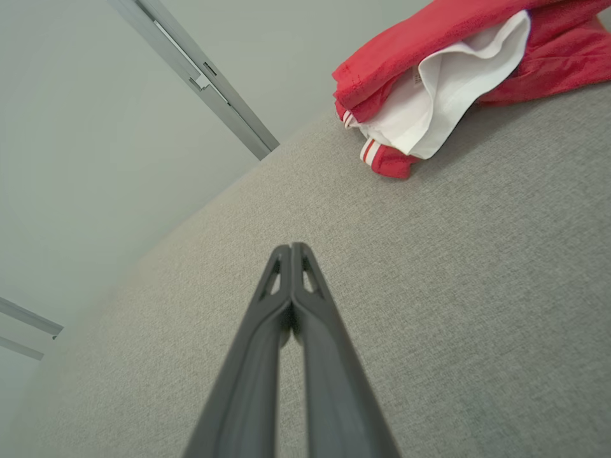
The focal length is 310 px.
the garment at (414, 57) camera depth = 213 mm
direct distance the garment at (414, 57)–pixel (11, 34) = 779 mm
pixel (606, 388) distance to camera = 134 mm
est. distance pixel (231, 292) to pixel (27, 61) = 704 mm
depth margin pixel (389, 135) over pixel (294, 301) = 153 mm
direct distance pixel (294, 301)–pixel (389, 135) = 186 mm
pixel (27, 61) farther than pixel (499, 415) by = 426 mm
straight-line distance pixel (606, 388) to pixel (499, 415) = 44 mm
